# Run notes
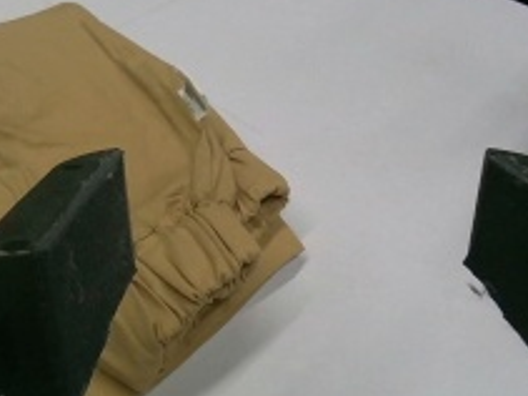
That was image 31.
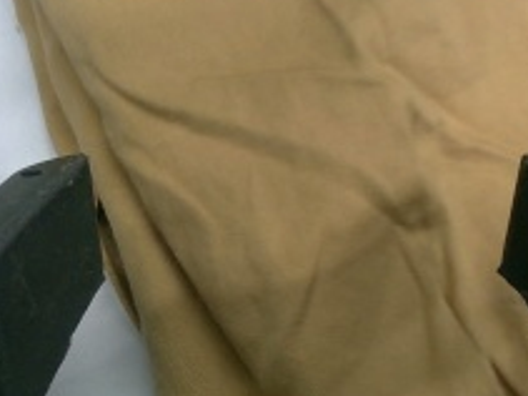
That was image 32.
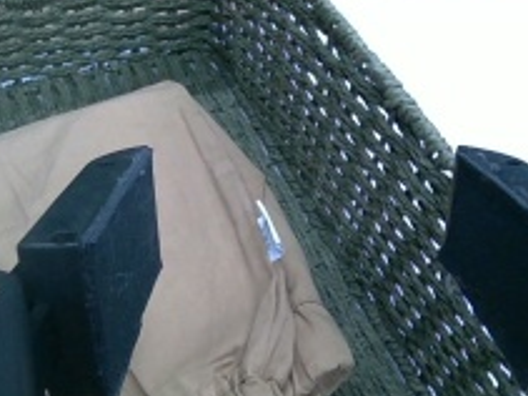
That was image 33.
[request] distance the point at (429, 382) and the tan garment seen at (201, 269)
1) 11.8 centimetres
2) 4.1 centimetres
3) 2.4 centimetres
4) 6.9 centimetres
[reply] 1
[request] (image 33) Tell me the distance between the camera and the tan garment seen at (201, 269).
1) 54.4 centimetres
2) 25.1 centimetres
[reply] 2
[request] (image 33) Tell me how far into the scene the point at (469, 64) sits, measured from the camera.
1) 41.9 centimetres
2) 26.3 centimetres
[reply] 1
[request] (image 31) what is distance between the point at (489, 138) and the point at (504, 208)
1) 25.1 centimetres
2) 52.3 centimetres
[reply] 1
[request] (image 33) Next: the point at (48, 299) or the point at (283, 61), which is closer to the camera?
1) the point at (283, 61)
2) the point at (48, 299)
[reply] 2
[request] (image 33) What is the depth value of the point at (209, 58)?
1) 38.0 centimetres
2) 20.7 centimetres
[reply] 1
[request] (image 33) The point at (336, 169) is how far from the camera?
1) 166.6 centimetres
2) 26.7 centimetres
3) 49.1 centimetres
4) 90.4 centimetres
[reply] 2
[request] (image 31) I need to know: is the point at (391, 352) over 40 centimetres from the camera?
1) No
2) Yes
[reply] 1
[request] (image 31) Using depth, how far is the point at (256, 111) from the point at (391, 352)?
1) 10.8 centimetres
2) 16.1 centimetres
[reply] 2
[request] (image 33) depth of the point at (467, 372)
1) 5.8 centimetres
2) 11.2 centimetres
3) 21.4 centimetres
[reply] 3
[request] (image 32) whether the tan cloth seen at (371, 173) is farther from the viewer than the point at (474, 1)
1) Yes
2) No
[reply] 2
